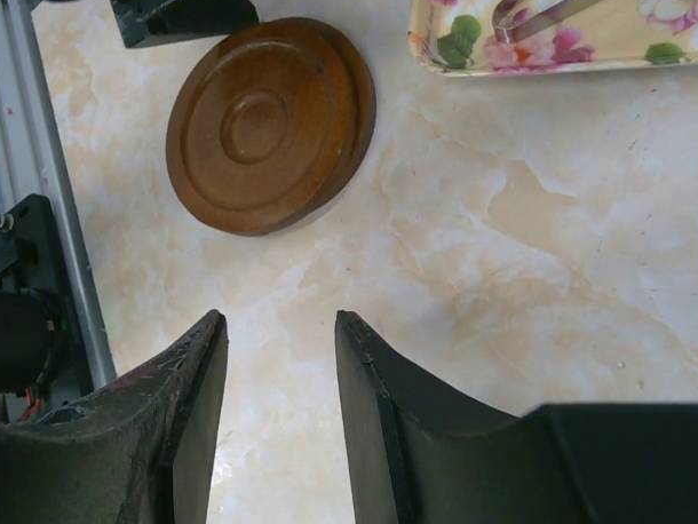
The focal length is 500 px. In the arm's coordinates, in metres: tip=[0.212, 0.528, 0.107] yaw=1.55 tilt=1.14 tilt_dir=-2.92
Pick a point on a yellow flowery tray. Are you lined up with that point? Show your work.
Yellow flowery tray: pixel (679, 20)
Where the gripper would land, going straight down: (373, 334)
Error right in the image ≈ 0.128 m
Error up in the image ≈ 0.116 m
Image right, in the arm's axes = (cos(yaw), sin(yaw)) = (cos(1.55), sin(1.55)) = (0.021, 1.000)
Image up, in the arm's axes = (-sin(yaw), cos(yaw)) = (-1.000, 0.021)
Move = error right × image right + error up × image up = 0.128 × (0.021, 1.000) + 0.116 × (-1.000, 0.021) = (-0.113, 0.130) m
Goal = tip + move = (0.212, 0.528) + (-0.113, 0.130) = (0.099, 0.658) m
Length of the move = √((-0.113)² + 0.130²) = 0.172 m
Lined up (within 0.02 m)? 0.172 ≥ 0.02, so no
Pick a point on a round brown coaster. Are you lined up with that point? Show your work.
Round brown coaster: pixel (261, 143)
Where the gripper would land, going straight down: (373, 334)
Error right in the image ≈ -0.050 m
Error up in the image ≈ 0.095 m
Image right, in the arm's axes = (cos(yaw), sin(yaw)) = (cos(1.55), sin(1.55)) = (0.021, 1.000)
Image up, in the arm's axes = (-sin(yaw), cos(yaw)) = (-1.000, 0.021)
Move = error right × image right + error up × image up = -0.050 × (0.021, 1.000) + 0.095 × (-1.000, 0.021) = (-0.096, -0.048) m
Goal = tip + move = (0.212, 0.528) + (-0.096, -0.048) = (0.116, 0.480) m
Length of the move = √((-0.096)² + (-0.048)²) = 0.107 m
Lined up (within 0.02 m)? 0.107 ≥ 0.02, so no
